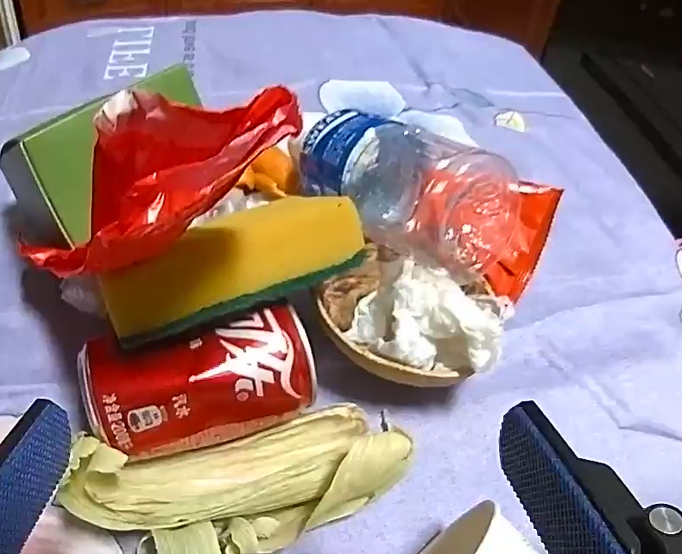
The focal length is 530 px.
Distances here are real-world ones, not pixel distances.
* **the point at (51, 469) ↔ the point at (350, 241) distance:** 159 millimeters
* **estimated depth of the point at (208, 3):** 1300 millimeters
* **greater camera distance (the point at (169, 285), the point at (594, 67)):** the point at (594, 67)
